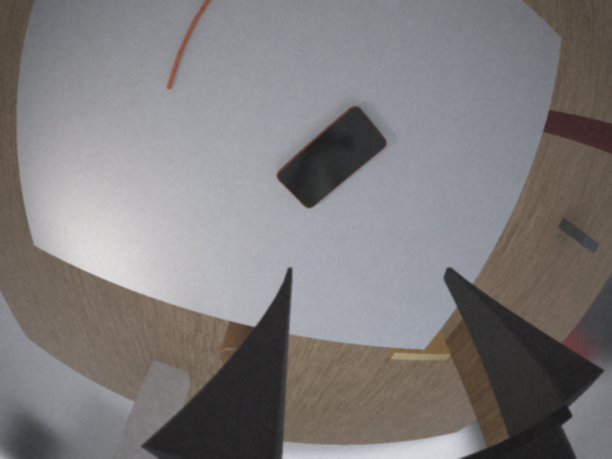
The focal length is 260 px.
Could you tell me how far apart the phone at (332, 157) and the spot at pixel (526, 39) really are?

It's about 39.1 centimetres.

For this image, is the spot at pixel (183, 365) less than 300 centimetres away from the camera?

yep

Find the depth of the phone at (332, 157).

The camera is 31.4 centimetres from the phone at (332, 157).

